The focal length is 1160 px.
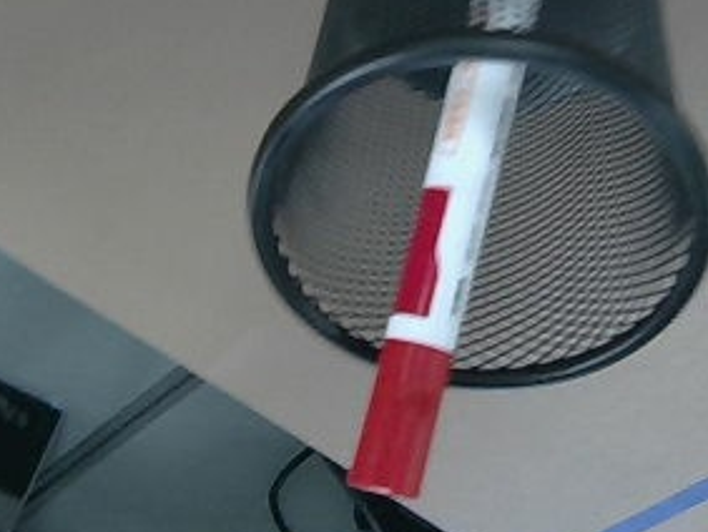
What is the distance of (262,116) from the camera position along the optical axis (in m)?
0.339

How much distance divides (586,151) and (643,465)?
177mm

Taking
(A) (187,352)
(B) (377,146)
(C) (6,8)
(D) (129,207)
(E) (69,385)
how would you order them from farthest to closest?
1. (E) (69,385)
2. (A) (187,352)
3. (D) (129,207)
4. (C) (6,8)
5. (B) (377,146)

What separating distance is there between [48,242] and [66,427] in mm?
1340

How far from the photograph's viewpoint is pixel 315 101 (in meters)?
0.211

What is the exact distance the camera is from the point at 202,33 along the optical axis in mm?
320

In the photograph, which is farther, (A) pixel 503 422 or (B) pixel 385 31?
(A) pixel 503 422

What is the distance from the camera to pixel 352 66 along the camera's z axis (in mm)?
204

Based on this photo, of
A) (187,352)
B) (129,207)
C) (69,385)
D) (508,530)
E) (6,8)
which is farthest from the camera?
(69,385)

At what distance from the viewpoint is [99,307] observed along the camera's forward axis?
1.315ft

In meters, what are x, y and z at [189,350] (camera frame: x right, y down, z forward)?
(-0.057, 0.029, 0.411)

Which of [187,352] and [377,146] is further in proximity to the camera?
[187,352]

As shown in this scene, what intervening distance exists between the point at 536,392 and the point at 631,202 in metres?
0.159

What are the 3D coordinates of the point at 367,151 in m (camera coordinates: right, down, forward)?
(0.003, -0.028, 0.288)

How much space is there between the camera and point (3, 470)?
152.2 cm

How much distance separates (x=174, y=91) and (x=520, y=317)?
0.425 ft

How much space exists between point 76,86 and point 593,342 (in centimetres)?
17.2

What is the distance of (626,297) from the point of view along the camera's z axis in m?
0.248

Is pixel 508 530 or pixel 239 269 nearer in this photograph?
pixel 239 269

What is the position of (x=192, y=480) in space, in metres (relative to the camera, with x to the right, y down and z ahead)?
(-0.232, 0.309, 1.717)

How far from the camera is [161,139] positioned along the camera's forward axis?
348mm

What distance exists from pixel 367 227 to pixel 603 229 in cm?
5.5

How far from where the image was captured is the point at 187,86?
333mm
